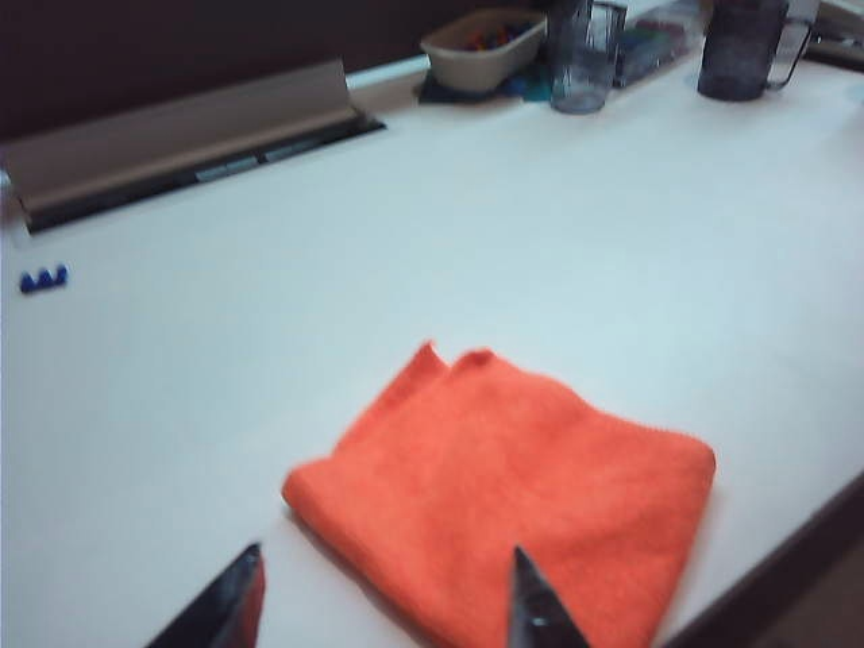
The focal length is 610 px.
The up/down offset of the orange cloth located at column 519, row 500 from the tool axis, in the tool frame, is 6 in down.
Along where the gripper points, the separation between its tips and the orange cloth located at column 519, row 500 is 6 in.
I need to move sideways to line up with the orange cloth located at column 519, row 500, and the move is 2 in right.
